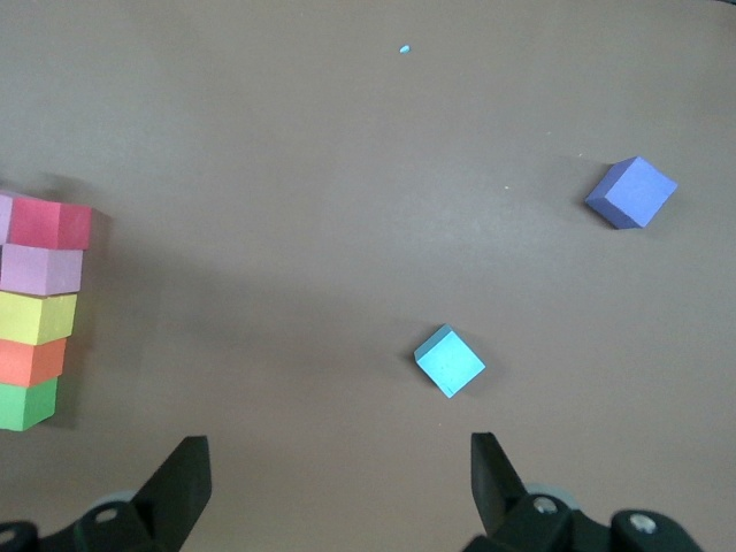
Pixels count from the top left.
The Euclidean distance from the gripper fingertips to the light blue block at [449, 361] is 39.5cm.
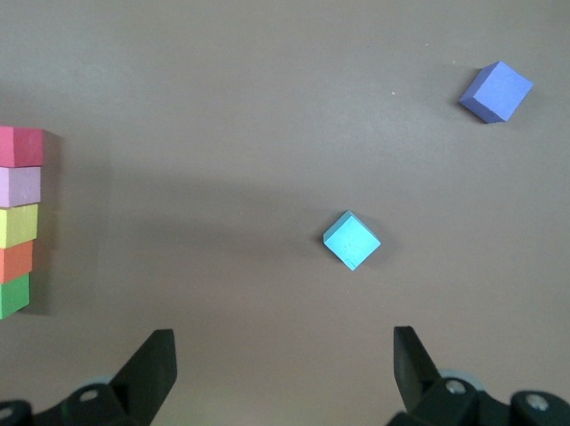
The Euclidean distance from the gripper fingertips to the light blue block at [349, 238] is 39.1cm.
